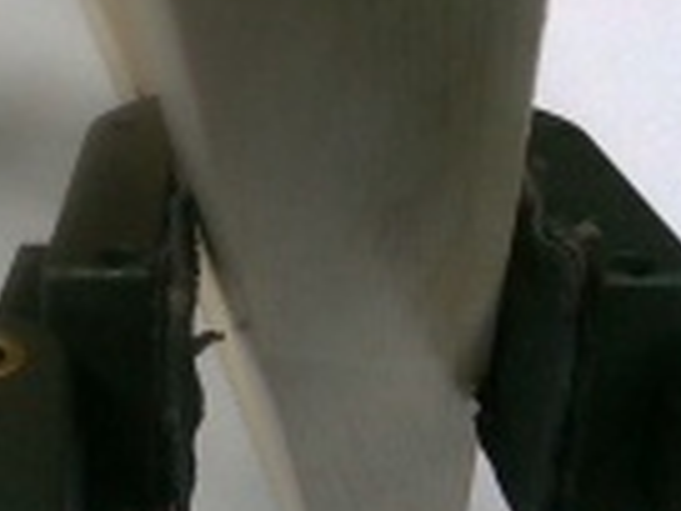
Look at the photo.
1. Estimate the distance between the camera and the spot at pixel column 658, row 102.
It's roughly 11.9 in from the lens.
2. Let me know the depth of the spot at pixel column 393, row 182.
2.8 in, roughly.
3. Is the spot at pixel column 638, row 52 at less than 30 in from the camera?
yes
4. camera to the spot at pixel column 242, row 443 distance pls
Looks like 8.8 in.
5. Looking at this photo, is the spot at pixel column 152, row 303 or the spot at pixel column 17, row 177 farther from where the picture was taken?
The spot at pixel column 17, row 177.
